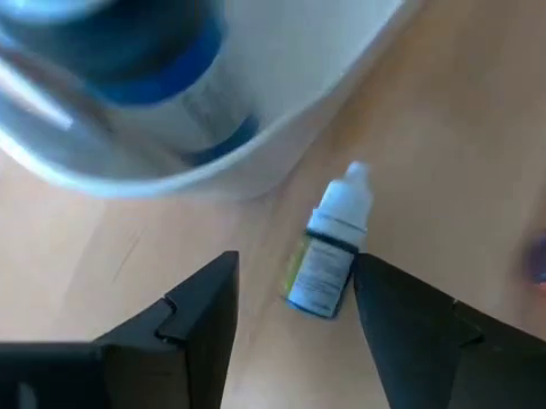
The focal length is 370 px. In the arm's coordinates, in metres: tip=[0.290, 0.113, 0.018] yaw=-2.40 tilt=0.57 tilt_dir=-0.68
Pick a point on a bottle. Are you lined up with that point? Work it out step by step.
Bottle: pixel (331, 243)
Going straight down, the gripper lands at: (304, 272)
Offset right in the picture ≈ 0.008 m
Offset up in the picture ≈ 0.009 m
Picture right, in the arm's axes = (cos(yaw), sin(yaw)) = (cos(-2.40), sin(-2.40)) = (-0.737, -0.675)
Picture up, in the arm's axes = (-sin(yaw), cos(yaw)) = (0.675, -0.737)
Move = offset right × picture right + offset up × picture up = 0.008 × (-0.737, -0.675) + 0.009 × (0.675, -0.737) = (0.000, -0.012) m
Goal = tip + move = (0.290, 0.113) + (0.000, -0.012) = (0.290, 0.101) m
Length of the move = √(0.000² + (-0.012)²) = 0.012 m
Lined up (within 0.02 m)? 0.012 < 0.02, so yes
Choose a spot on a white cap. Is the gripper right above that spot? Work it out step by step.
White cap: pixel (347, 202)
Going straight down, the gripper lands at: (304, 272)
Offset right in the picture ≈ 0.014 m
Offset up in the picture ≈ 0.021 m
Picture right, in the arm's axes = (cos(yaw), sin(yaw)) = (cos(-2.40), sin(-2.40)) = (-0.737, -0.675)
Picture up, in the arm's axes = (-sin(yaw), cos(yaw)) = (0.675, -0.737)
Move = offset right × picture right + offset up × picture up = 0.014 × (-0.737, -0.675) + 0.021 × (0.675, -0.737) = (0.004, -0.025) m
Goal = tip + move = (0.290, 0.113) + (0.004, -0.025) = (0.294, 0.088) m
Length of the move = √(0.004² + (-0.025)²) = 0.025 m
Lined up (within 0.02 m)? 0.025 ≥ 0.02, so no
